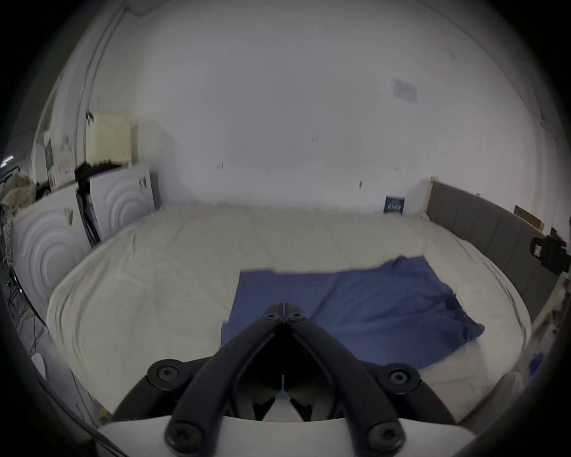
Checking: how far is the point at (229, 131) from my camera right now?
0.969 m
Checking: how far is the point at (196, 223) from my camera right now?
0.744 m
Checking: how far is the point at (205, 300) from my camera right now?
0.354 m
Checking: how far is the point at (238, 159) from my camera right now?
1.045 m
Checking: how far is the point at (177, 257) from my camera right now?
0.491 m
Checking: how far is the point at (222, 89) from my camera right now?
0.838 m
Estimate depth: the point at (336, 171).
1.042 m
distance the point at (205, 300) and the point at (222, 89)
1.242 m
